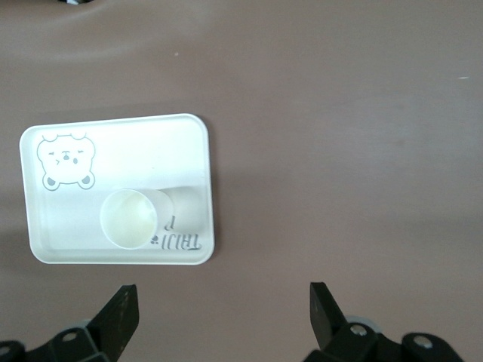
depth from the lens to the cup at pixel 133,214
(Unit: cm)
About 42.7 centimeters from the camera.
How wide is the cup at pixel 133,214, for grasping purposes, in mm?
Approximately 93 millimeters.
